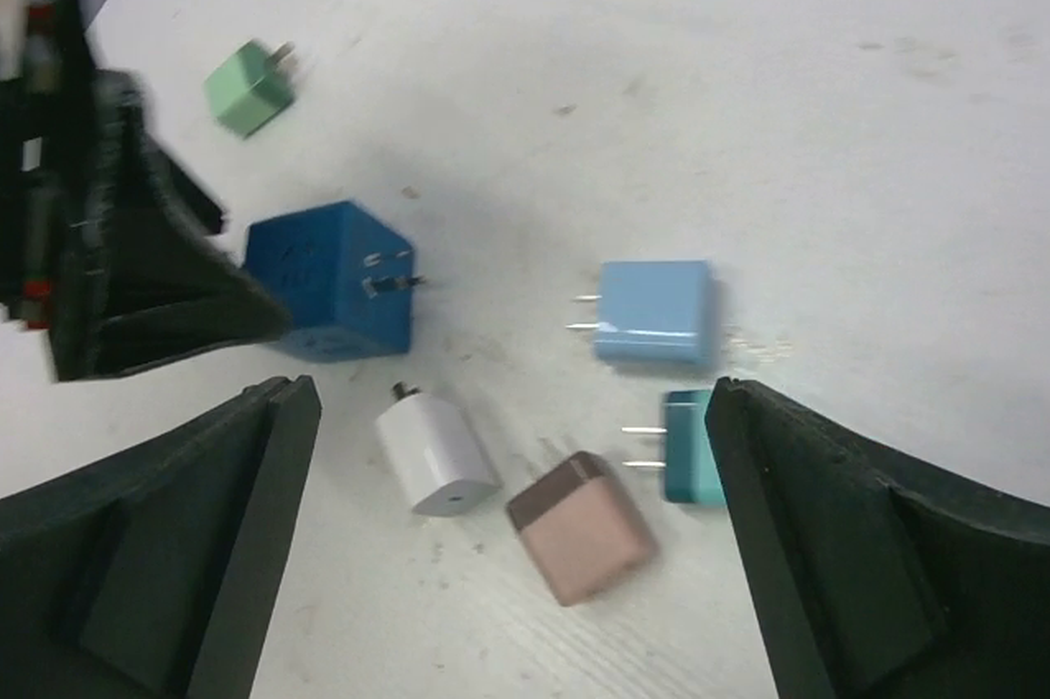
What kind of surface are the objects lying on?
A whitish, slightly marked surface

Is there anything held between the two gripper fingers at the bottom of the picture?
No, nothing appears to be gripped

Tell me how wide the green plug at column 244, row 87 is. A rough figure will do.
0.06 meters, roughly.

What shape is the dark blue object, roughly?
Cube

